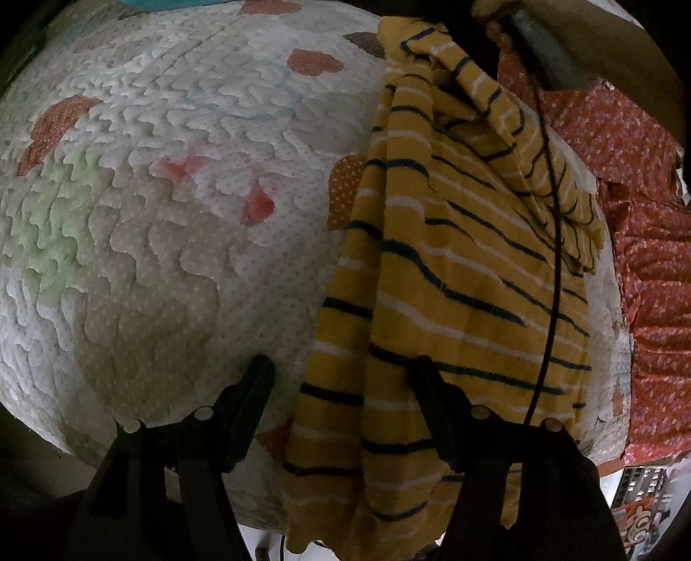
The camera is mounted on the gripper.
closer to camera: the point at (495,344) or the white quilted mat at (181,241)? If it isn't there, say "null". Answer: white quilted mat at (181,241)
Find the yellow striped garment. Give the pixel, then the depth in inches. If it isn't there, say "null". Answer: (454,276), 6 inches
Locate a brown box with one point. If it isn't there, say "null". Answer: null
